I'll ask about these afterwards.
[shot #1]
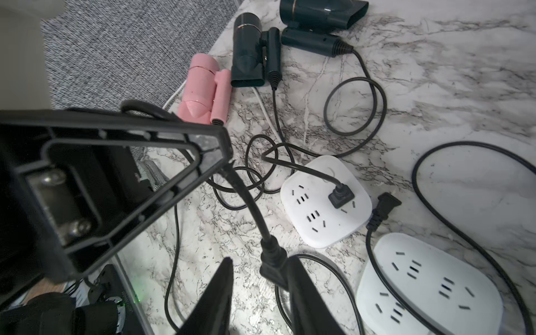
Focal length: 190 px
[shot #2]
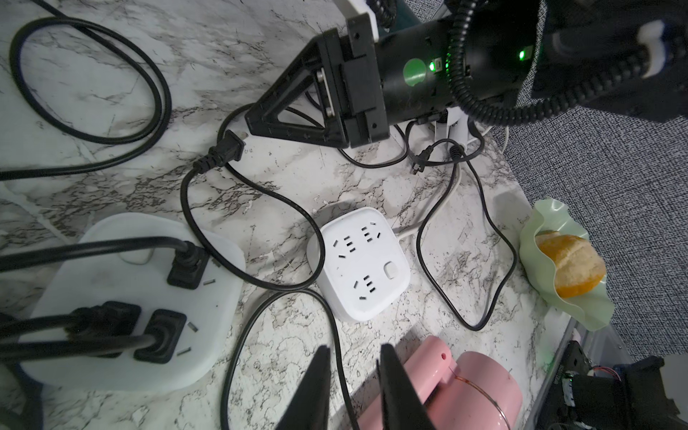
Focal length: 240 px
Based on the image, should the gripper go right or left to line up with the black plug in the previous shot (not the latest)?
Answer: Right.
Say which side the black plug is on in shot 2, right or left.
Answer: Left.
